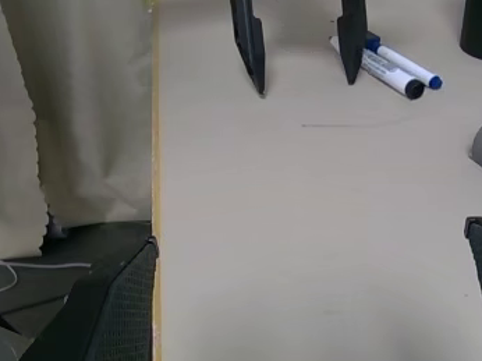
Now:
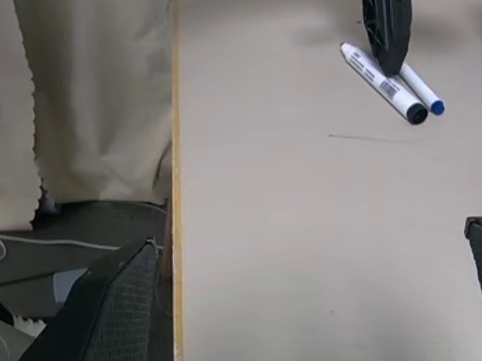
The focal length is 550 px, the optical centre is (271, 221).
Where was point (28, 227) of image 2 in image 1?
[37, 253]
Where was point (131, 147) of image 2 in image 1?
[133, 167]
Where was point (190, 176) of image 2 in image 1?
[172, 171]
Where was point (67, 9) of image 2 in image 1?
[62, 38]
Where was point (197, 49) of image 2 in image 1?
[178, 58]
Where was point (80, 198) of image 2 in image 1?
[86, 222]
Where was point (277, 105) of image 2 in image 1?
[255, 102]
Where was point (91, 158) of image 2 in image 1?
[95, 181]
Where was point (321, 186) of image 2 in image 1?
[296, 171]
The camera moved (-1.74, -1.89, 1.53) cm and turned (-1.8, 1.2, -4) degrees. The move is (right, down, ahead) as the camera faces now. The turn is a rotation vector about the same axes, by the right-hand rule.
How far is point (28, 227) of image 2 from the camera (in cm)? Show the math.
Match in image 1: (37, 253)
Lens distortion: small
With the camera's turn undone = (37, 253) rotated by (1.8, -1.2, 4) degrees = (22, 219)
Disparity in y = 219 - 227 = -8 px, too small to triangulate
Estimated depth: about 127.2 cm
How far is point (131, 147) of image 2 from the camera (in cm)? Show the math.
Match in image 1: (133, 167)
Lens distortion: small
With the camera's turn undone = (133, 167) rotated by (1.8, -1.2, 4) degrees = (125, 139)
Disparity in y = 139 - 147 = -8 px, too small to triangulate
Estimated depth: about 126.0 cm
